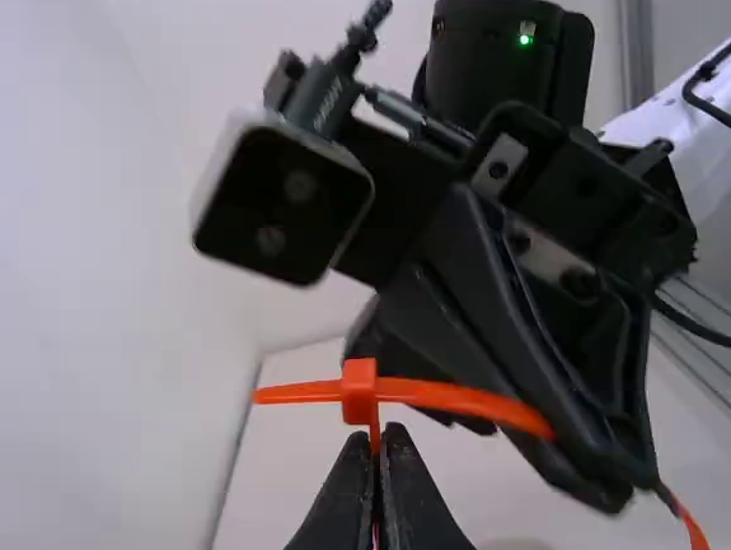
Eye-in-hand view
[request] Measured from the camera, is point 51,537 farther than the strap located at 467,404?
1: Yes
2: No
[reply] 1: Yes
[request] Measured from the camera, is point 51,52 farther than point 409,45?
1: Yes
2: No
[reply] 2: No
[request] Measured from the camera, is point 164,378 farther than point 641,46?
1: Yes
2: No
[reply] 2: No
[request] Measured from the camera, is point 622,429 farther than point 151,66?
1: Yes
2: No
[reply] 2: No
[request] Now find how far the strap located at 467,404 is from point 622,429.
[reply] 27 millimetres.
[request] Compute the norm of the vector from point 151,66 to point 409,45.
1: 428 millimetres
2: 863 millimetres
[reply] 1: 428 millimetres
